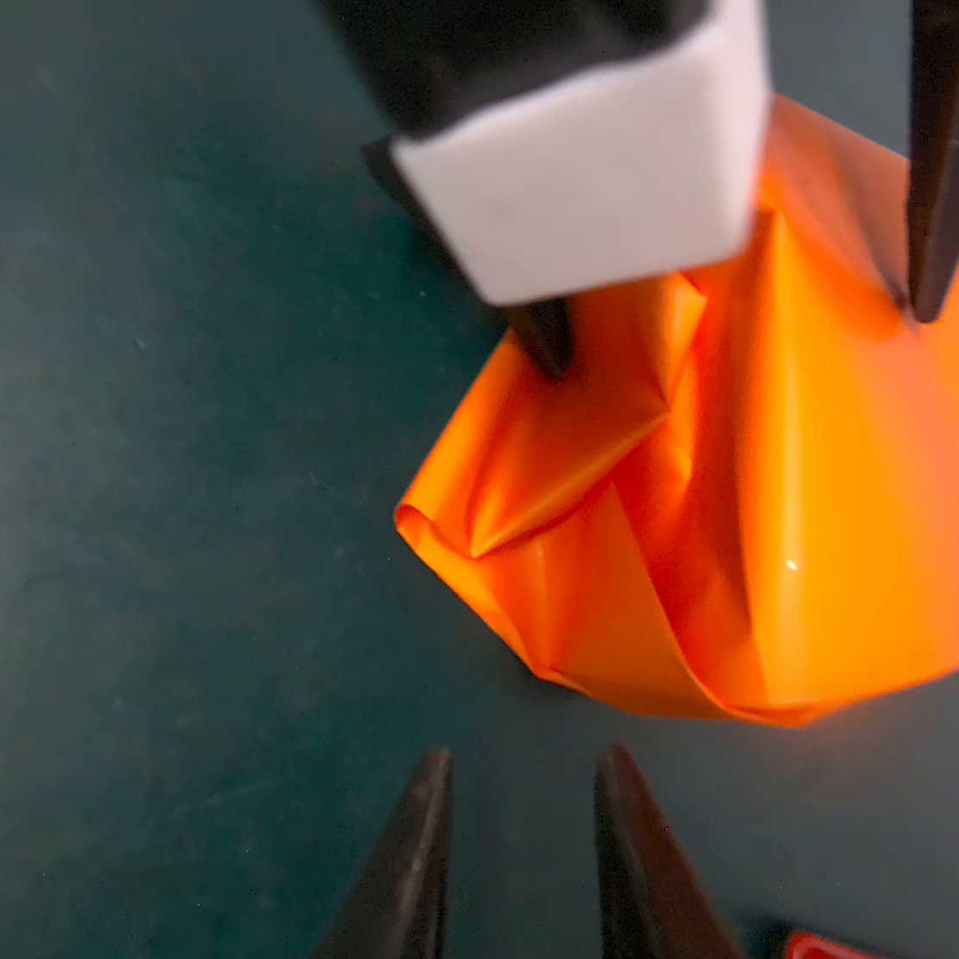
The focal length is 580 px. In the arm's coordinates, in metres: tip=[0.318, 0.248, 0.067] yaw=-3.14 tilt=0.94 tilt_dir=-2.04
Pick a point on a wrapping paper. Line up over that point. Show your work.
Wrapping paper: at (832, 508)
Spot straight below the gripper: (510, 790)
Gap right in the image ~ 0.052 m
Gap up in the image ~ 0.045 m
Image right, in the arm's axes = (cos(yaw), sin(yaw)) = (cos(-3.14), sin(-3.14)) = (-1.000, -0.002)
Image up, in the arm's axes = (-sin(yaw), cos(yaw)) = (0.002, -1.000)
Move = gap right * image right + gap up * image up = 0.052 * (-1.000, -0.002) + 0.045 * (0.002, -1.000) = (-0.052, -0.045) m
Target = tip + move = (0.318, 0.248) + (-0.052, -0.045) = (0.266, 0.203) m
Length of the move = sqrt((-0.052)**2 + (-0.045)**2) = 0.069 m
Lined up to begin with (within 0.02 m)? 0.069 >= 0.02, so no
